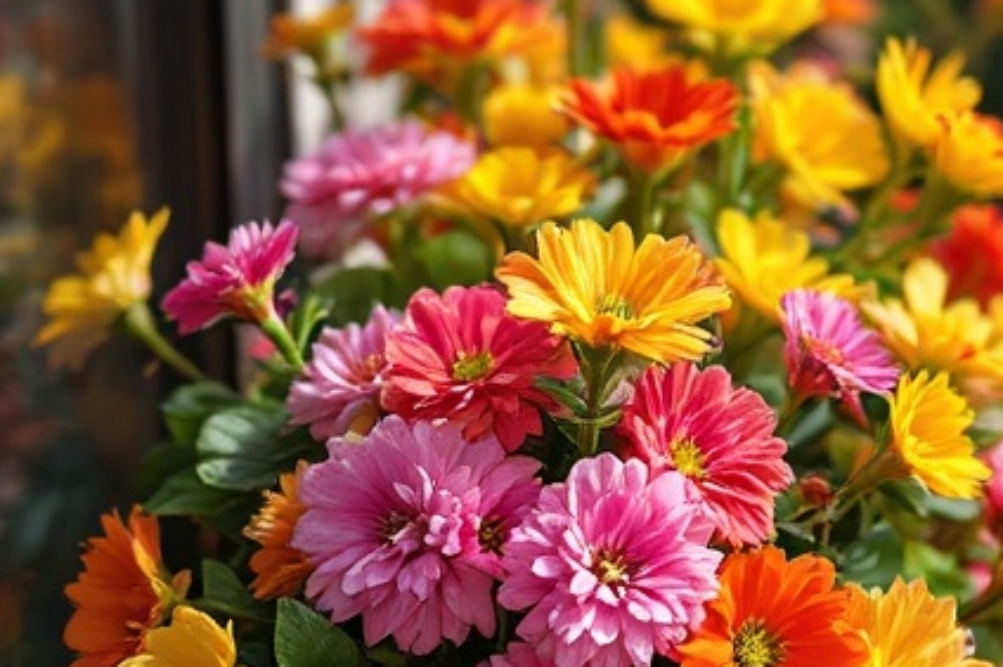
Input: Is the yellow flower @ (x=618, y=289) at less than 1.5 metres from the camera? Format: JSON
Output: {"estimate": true}
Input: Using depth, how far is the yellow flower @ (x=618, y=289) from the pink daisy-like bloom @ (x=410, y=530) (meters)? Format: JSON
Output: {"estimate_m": 0.103}
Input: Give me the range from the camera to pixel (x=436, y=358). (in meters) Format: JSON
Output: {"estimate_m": 0.875}
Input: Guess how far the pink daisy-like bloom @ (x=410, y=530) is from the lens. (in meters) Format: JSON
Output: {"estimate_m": 0.860}
